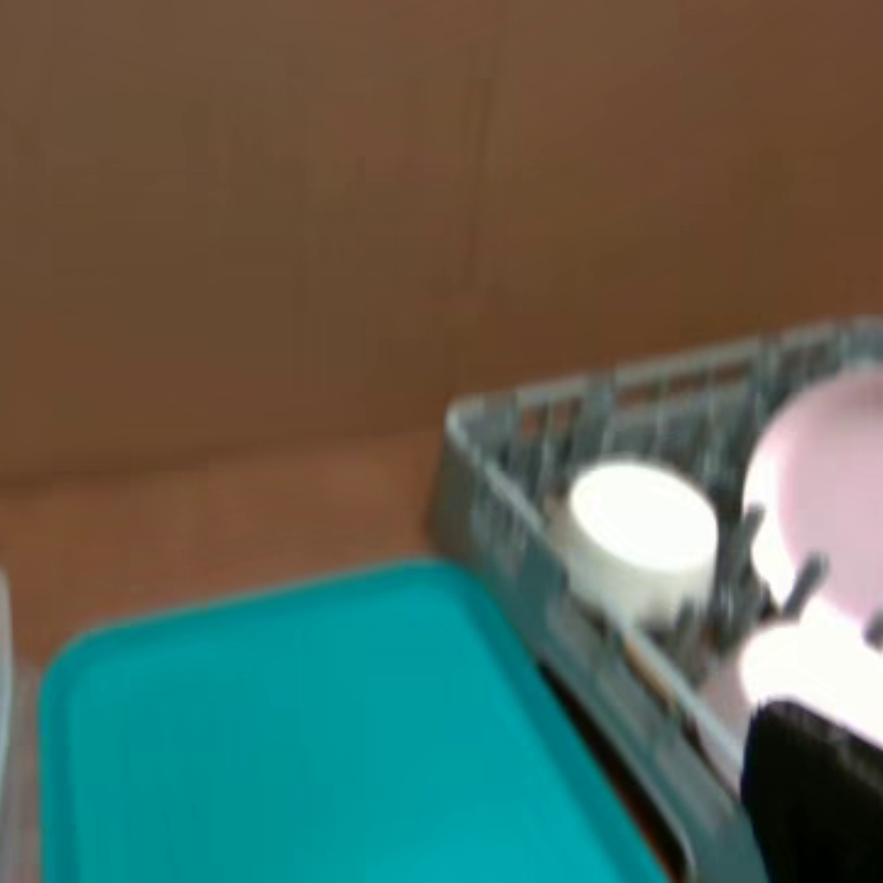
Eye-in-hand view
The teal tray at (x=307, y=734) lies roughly 41.3 centimetres from the fingertips.
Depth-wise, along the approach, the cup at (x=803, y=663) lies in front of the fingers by 26.4 centimetres.
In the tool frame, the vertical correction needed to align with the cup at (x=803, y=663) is 22.4 centimetres down.
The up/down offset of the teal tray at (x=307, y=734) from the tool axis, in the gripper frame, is 29.7 centimetres down.
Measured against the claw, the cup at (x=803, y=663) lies right.
